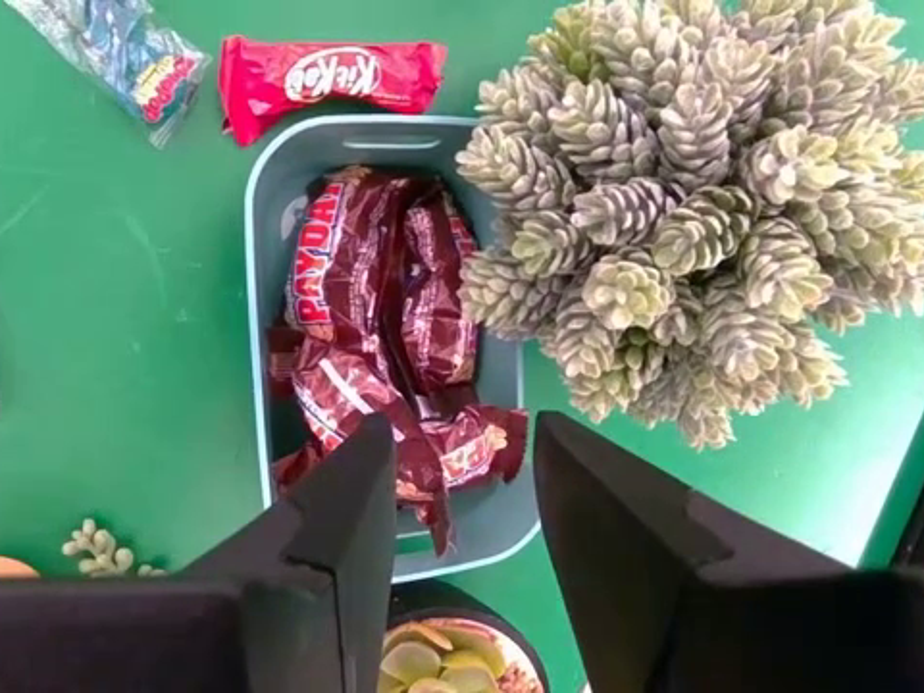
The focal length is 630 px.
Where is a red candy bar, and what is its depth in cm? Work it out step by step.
Position in the image: (276, 76)
Endpoints: (219, 90), (433, 97)
Size in the image = √((433 - 219)² + (97 - 90)²) = 214 px
Real size ≈ 7.9 cm
Depth = focal length · real size / size in the image = 630 · 7.9 / 214 = 23.3 cm
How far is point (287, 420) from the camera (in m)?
0.23
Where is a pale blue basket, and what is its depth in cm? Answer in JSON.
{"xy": [328, 143], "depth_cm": 20.8}
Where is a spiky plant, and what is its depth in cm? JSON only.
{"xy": [699, 174], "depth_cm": 16.3}
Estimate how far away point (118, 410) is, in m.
0.24
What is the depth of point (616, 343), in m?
0.18
